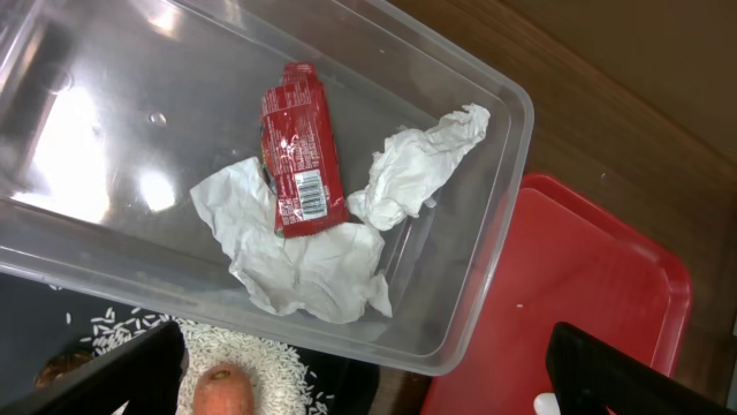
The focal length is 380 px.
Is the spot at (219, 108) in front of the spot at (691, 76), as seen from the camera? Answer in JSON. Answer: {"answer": true}
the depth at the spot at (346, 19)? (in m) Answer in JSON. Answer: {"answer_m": 0.232}
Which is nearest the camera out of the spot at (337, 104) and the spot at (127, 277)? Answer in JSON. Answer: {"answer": "spot at (127, 277)"}
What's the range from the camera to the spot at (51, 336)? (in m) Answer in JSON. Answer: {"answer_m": 0.231}
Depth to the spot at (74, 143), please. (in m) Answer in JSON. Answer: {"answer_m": 0.235}
